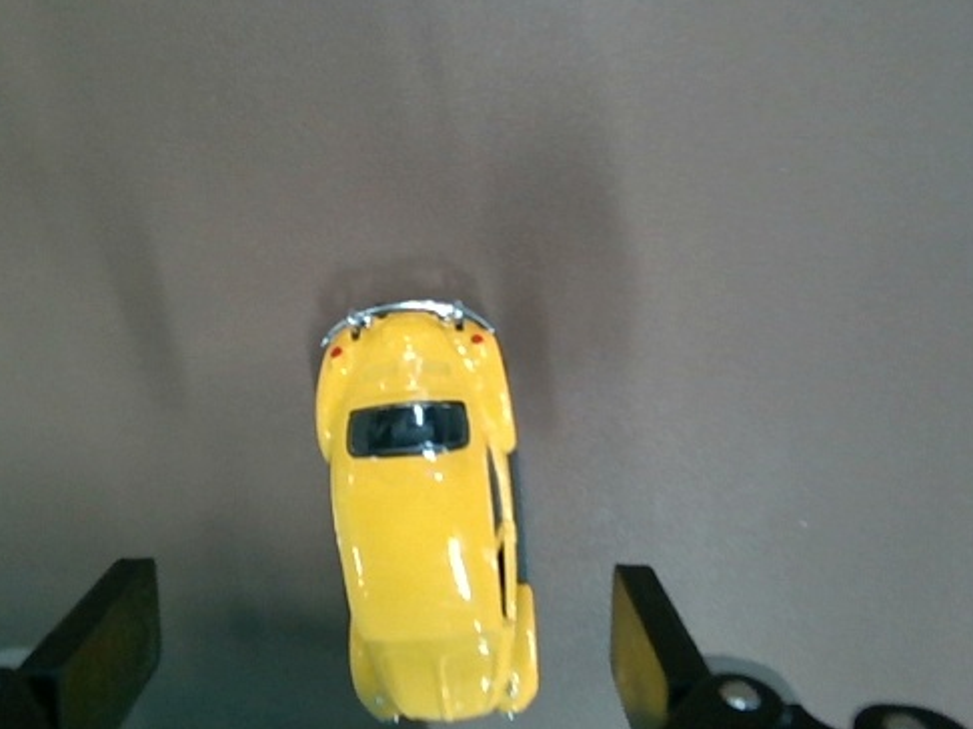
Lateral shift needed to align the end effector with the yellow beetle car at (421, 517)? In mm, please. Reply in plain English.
The left/right displacement of the yellow beetle car at (421, 517) relative to the tool tip is 6 millimetres to the right.
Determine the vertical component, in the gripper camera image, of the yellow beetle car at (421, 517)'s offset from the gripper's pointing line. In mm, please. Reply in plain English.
According to the wrist camera, the yellow beetle car at (421, 517) sits relative to the claw's center line at 13 millimetres up.
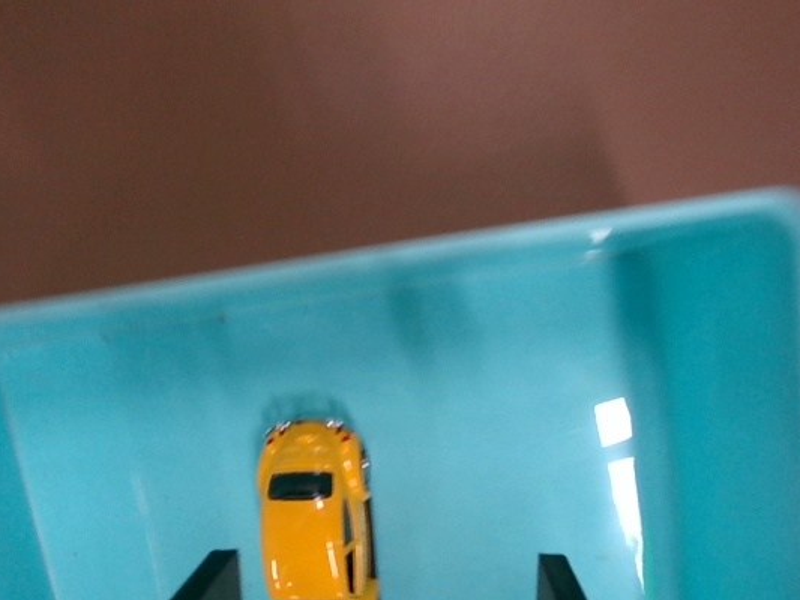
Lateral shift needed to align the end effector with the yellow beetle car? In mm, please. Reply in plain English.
The left/right displacement of the yellow beetle car relative to the tool tip is 33 millimetres to the left.
